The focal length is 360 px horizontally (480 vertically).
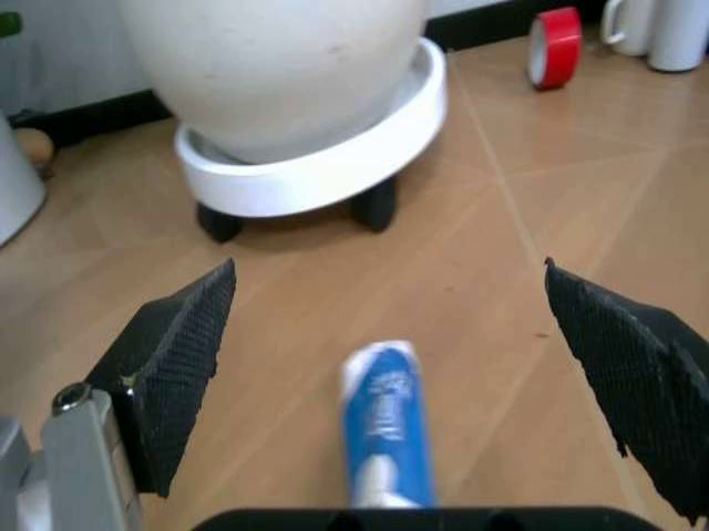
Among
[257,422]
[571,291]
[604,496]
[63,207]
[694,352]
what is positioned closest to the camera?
[694,352]

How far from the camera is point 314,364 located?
377mm

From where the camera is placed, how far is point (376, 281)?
430mm

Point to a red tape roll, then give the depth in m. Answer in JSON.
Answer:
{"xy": [557, 44], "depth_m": 0.571}

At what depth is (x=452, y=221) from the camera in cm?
46.7

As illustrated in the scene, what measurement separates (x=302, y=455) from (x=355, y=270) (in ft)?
0.599

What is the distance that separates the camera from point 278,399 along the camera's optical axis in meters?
0.360

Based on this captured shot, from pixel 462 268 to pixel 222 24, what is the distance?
1.019 feet

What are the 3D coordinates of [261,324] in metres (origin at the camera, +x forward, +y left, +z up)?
(0.425, 0.104, -0.051)

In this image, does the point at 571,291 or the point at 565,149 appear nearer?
the point at 571,291

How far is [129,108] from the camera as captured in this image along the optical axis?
931 millimetres

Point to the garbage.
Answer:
(388, 427)

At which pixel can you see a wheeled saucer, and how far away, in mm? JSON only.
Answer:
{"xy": [321, 167], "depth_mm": 398}

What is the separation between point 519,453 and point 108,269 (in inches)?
23.18

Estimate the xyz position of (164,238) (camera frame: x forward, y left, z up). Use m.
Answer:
(0.578, 0.300, 0.034)

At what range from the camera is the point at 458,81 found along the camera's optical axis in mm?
721

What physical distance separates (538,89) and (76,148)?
108.5 centimetres

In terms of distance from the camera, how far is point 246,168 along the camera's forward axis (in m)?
0.421

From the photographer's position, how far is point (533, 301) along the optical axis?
369mm
